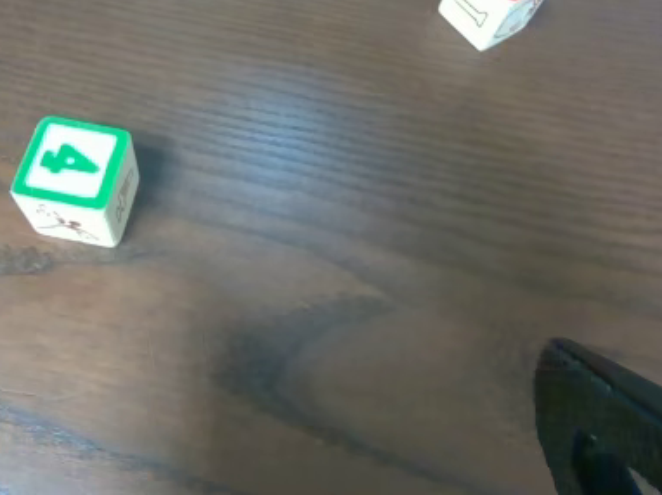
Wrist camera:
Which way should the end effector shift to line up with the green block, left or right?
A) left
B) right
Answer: A)
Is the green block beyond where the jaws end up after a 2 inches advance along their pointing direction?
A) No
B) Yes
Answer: B)
